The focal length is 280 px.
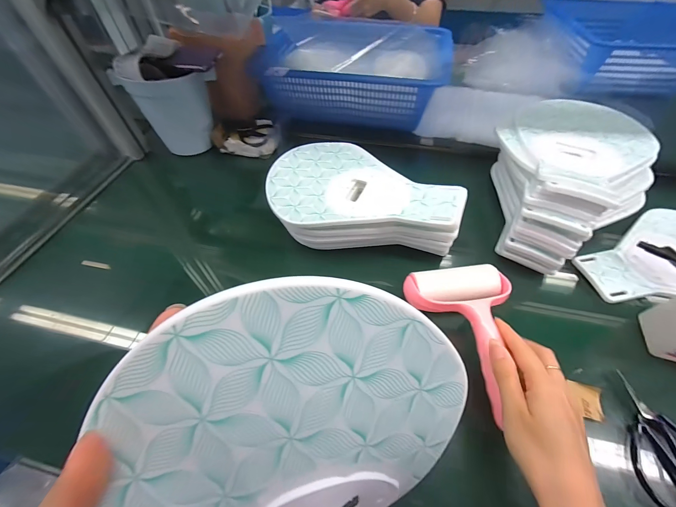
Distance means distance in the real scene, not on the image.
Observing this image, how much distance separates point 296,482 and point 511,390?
19.5 cm

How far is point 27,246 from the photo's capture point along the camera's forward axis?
432 mm

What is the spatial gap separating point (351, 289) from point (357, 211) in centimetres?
25.9

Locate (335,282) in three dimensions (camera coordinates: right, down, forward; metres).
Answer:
(-0.001, 0.012, 0.119)

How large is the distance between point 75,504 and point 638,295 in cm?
53.9

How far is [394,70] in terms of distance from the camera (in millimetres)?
588

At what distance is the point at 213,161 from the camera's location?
2.034 feet

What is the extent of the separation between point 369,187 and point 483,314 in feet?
0.714

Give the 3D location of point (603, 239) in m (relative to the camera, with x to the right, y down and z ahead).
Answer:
(0.441, -0.023, 0.472)

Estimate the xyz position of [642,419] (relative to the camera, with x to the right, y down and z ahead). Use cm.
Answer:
(30.2, 16.4, 28.1)

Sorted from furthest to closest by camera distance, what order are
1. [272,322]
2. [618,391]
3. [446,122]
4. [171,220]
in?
[171,220] → [446,122] → [618,391] → [272,322]

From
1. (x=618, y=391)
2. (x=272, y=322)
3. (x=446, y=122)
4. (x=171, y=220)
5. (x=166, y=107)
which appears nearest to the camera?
(x=272, y=322)

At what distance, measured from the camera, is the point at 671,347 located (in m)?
0.300

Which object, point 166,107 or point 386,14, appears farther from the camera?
point 386,14

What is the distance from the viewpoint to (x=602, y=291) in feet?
1.192

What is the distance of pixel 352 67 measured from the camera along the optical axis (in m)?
0.617

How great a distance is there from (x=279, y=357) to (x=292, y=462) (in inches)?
1.95

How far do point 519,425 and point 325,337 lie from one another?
0.656 feet

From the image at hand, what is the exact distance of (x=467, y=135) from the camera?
1.938 feet

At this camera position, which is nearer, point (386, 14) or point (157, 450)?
point (157, 450)

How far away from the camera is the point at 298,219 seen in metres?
0.358

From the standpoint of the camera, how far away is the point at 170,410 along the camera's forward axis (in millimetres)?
114

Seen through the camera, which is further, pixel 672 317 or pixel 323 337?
pixel 672 317
